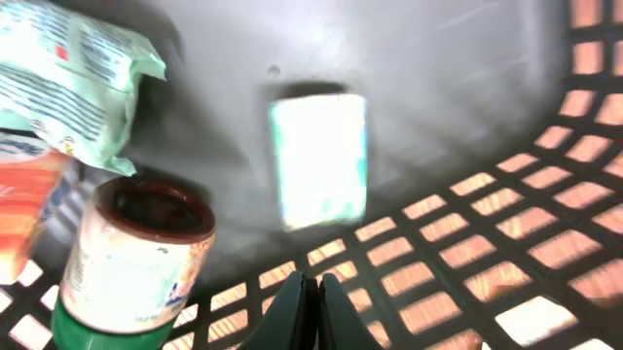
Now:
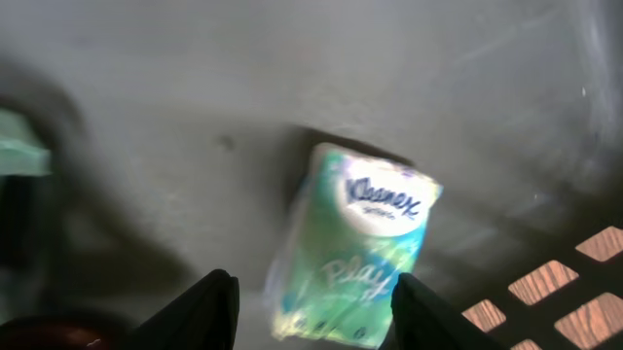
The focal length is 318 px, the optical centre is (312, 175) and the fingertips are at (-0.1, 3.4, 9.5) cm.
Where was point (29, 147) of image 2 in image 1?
[159, 60]
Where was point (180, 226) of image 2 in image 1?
[240, 126]
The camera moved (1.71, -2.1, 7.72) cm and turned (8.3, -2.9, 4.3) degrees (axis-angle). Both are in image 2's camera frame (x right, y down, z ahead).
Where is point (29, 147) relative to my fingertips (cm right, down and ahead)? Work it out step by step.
In image 1: (159, 60)
Lens distortion: small
Without the rotation = (159, 60) rotated by (-8.3, 2.9, -4.3) degrees = (178, 122)
Disparity in x = 178 - 29 = 149 px
Pixels from centre = 178 - 312 = -134 px
Depth = (focal length * move right - pixels from centre * move ahead) / disparity = (318 * 1.71 - (-134) * 7.72) / 149 = (543.78 - (-1034.48)) / 149 = 1578.26 / 149 = 10.6 cm
Right of the camera ≈ -9.6 cm
Down from the camera ≈ -1.0 cm
From the fingertips = (right, down, depth) - fingertips = (-9.6, -1.0, 10.6) - (-0.1, 3.4, 9.5) = (-9.5, -4.4, 1.1) cm
Is that point where the fingertips would close? no
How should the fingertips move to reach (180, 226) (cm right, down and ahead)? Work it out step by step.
In image 1: (240, 126)
Lens distortion: small
Without the rotation = (240, 126) rotated by (-8.3, 2.9, -4.3) degrees = (256, 177)
Disparity in x = 256 - 180 = 76 px
Pixels from centre = 256 - 312 = -56 px
Depth = (focal length * move right - pixels from centre * move ahead) / disparity = (318 * 1.71 - (-56) * 7.72) / 76 = (543.78 - (-432.32)) / 76 = 976.1 / 76 = 12.8 cm
Right of the camera = (x - centre x) * depth / focal length = (180 - 312) * 12.8 / 318 = -5.3 cm
Down from the camera = (y - centre y) * depth / focal length = (226 - 175) * 12.8 / 318 = 2.1 cm
From the fingertips = (right, down, depth) - fingertips = (-5.3, 2.1, 12.8) - (-0.1, 3.4, 9.5) = (-5.2, -1.3, 3.3) cm
Is that point where the fingertips would close? no
